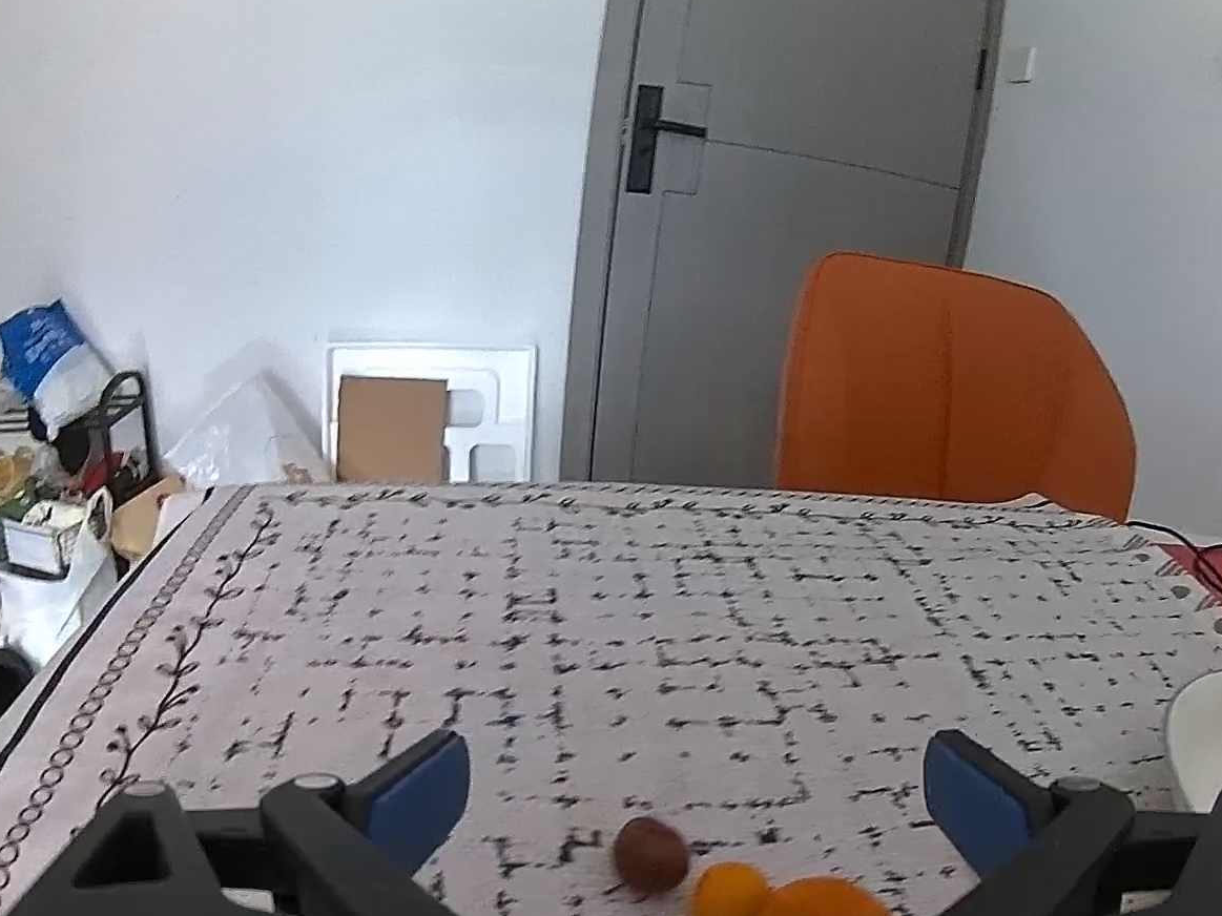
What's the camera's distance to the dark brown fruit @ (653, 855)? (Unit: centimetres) Roughly 22.9 centimetres
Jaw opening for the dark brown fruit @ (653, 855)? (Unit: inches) Roughly 1.0 inches
